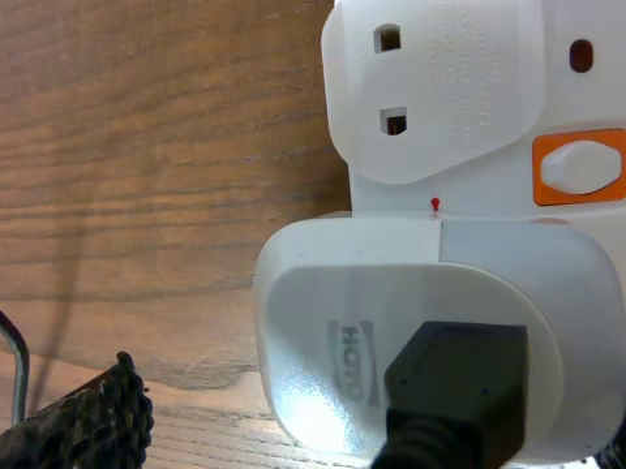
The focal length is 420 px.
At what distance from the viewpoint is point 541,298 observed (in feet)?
0.210

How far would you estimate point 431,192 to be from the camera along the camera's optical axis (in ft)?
0.319

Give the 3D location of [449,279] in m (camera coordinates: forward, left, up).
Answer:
(0.067, -0.022, -0.007)

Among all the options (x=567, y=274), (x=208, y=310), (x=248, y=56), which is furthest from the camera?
(x=208, y=310)

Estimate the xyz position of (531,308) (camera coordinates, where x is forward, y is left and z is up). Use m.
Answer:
(0.064, -0.034, -0.011)

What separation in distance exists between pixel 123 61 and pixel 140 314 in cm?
9.6

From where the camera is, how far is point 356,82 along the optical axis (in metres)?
0.096

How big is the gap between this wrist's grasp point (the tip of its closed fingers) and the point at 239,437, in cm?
9.0

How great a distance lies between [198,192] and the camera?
154mm

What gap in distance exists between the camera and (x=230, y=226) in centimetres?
15.1

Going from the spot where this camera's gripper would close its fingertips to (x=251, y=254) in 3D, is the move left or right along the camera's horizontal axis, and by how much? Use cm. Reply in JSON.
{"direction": "left", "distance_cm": 2.7}

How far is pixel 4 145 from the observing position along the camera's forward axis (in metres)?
0.185

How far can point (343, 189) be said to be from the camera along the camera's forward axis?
133 millimetres

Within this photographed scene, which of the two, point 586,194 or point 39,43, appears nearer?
point 586,194

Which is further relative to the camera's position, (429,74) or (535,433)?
(429,74)

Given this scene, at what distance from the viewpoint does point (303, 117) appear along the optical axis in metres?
0.135

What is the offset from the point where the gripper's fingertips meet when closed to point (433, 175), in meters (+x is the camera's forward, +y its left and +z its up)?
(0.001, -0.022, 0.048)

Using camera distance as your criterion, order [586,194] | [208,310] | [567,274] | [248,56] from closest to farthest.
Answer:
[567,274], [586,194], [248,56], [208,310]

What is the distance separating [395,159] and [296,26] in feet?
0.205

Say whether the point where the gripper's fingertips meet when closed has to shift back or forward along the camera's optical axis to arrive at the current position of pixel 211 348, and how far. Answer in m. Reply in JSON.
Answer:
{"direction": "forward", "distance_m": 0.069}

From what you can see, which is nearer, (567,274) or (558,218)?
(567,274)

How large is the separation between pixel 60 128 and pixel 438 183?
0.500 ft

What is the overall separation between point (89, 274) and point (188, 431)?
0.250 feet

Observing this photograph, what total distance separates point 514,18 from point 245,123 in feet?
0.286

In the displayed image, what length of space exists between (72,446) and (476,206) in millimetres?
91

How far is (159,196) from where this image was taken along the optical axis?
0.525ft

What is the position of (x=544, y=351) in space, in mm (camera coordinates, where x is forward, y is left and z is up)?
(63, -36, -18)
